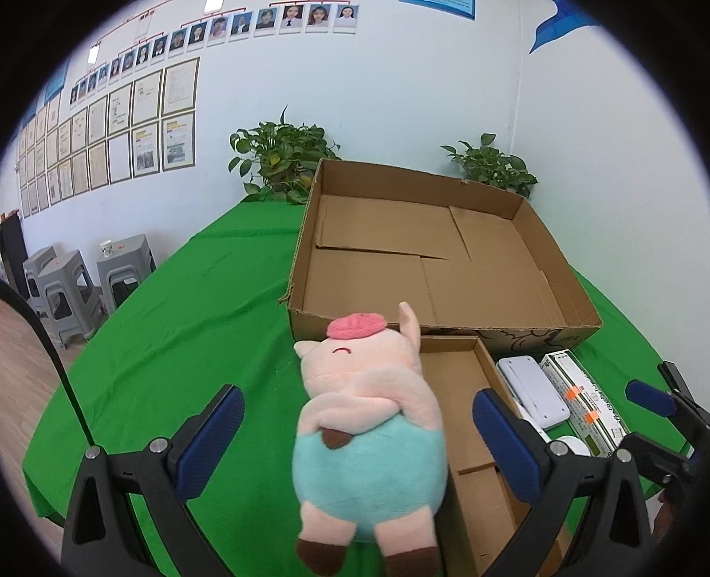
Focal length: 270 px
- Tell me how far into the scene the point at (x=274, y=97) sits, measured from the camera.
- It's 94.0 centimeters away.
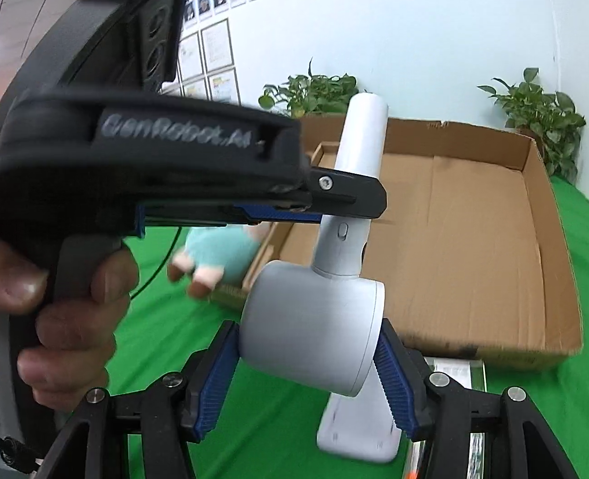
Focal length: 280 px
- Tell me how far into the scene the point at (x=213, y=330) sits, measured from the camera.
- It's 31.5 centimeters away.
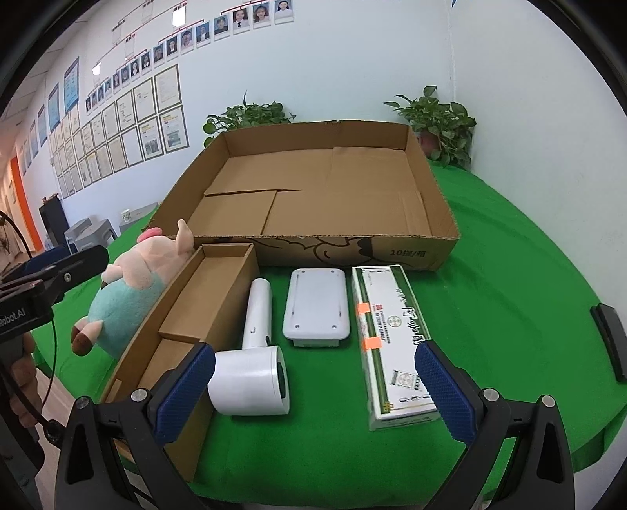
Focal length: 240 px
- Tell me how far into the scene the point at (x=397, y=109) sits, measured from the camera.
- It's 105.0 centimeters away.
